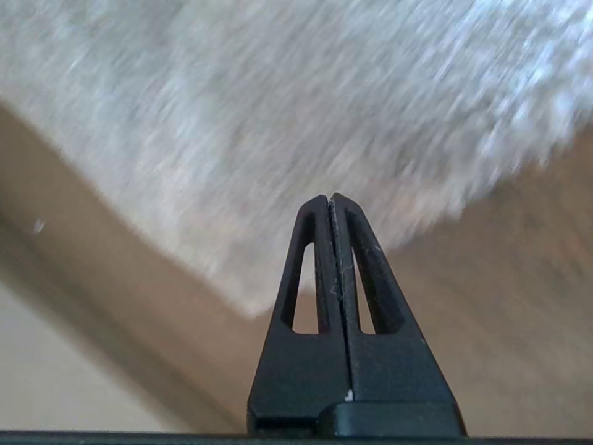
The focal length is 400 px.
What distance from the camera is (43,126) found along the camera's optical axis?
0.296 metres

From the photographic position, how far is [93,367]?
62.8 cm

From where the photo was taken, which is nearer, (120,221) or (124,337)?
(120,221)

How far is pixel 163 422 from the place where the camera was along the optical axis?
0.632 metres

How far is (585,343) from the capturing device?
0.530 ft

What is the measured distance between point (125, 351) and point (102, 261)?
0.772 ft

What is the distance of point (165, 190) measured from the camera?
10.32 inches

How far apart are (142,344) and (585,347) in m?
0.643

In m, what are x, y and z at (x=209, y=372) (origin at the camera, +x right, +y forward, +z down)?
(-0.123, 0.556, 0.211)

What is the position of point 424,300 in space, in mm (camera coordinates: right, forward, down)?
(64, 200, 39)

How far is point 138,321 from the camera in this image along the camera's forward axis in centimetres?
59.8

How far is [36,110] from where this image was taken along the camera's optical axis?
28.6cm

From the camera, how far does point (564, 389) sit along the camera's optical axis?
0.186 meters

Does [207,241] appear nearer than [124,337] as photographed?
Yes

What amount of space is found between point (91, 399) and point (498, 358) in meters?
0.622

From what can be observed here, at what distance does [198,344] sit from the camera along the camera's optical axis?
1.646 ft

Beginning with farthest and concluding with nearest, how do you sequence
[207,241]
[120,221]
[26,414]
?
[26,414], [120,221], [207,241]

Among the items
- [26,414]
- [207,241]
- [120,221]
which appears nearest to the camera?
[207,241]

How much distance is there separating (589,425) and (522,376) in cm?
4.0

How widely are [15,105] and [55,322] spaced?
444mm

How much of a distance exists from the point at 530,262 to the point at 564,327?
32 mm

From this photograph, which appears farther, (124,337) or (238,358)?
(124,337)

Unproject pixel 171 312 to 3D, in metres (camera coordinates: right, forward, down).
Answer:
(-0.150, 0.475, 0.108)
